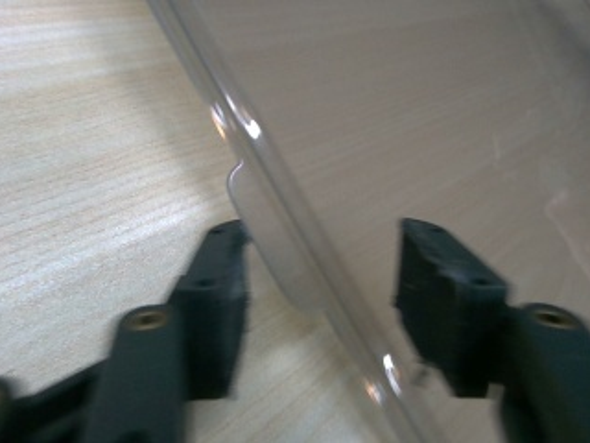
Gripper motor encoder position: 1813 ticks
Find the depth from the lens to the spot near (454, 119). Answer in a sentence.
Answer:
The spot near (454, 119) sits 19.0 centimetres from the camera.
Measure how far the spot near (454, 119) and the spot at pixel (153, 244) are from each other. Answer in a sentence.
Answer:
The vector from the spot near (454, 119) to the spot at pixel (153, 244) has a length of 15.1 centimetres.
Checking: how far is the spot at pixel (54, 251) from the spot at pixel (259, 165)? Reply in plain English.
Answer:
Straight-line distance, the spot at pixel (54, 251) to the spot at pixel (259, 165): 5.7 centimetres.
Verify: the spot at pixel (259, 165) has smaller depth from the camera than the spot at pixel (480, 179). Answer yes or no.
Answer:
yes
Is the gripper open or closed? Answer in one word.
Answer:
Open
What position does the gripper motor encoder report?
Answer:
1813 ticks
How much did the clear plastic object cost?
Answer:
Can't tell from the photo
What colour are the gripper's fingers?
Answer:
Black
